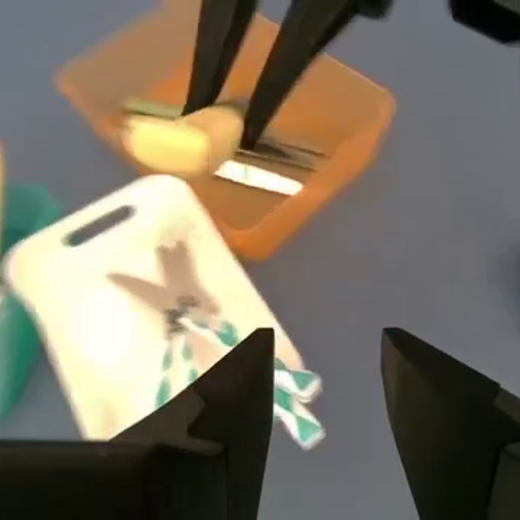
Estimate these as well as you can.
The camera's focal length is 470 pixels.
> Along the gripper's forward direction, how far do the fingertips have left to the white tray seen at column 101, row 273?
240 millimeters
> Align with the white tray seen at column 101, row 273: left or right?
left
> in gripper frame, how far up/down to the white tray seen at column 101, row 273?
down 74 millimeters
